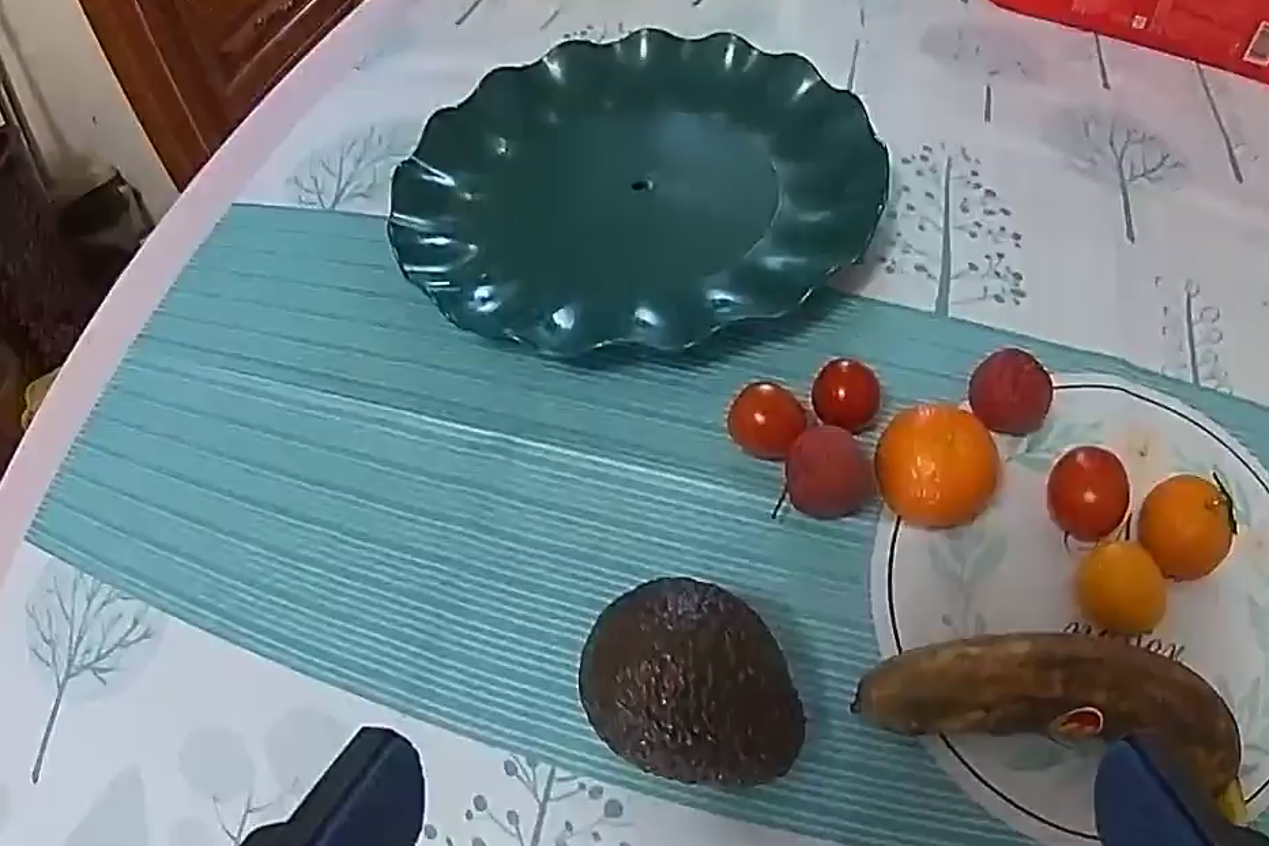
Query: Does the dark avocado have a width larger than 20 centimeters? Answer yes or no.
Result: no
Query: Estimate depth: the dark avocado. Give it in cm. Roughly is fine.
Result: 23 centimeters
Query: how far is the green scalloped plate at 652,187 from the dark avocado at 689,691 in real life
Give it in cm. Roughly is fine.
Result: 26 centimeters
